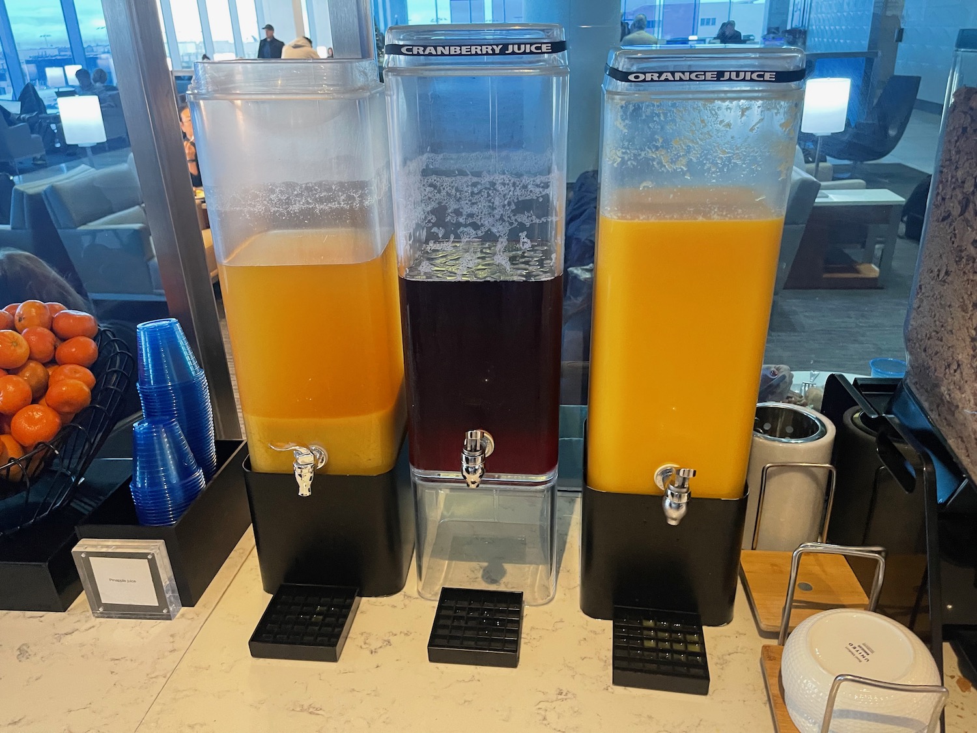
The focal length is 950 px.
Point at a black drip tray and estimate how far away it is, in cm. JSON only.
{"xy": [306, 623], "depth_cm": 109.0}
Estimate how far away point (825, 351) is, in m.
1.432
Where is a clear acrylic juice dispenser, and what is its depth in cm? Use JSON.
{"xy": [683, 312], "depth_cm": 93.4}
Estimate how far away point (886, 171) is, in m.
1.294
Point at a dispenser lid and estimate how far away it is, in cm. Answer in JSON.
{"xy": [703, 68], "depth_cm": 86.3}
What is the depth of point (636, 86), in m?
0.878
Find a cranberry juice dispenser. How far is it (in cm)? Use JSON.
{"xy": [482, 294], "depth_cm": 96.4}
